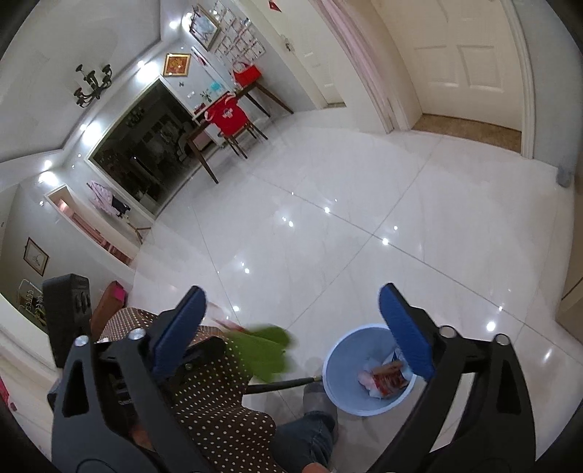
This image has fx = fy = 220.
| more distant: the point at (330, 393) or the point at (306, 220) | the point at (306, 220) |
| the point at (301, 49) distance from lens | 1.92 meters |
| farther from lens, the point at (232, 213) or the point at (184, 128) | the point at (184, 128) |
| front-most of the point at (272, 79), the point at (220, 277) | the point at (220, 277) |
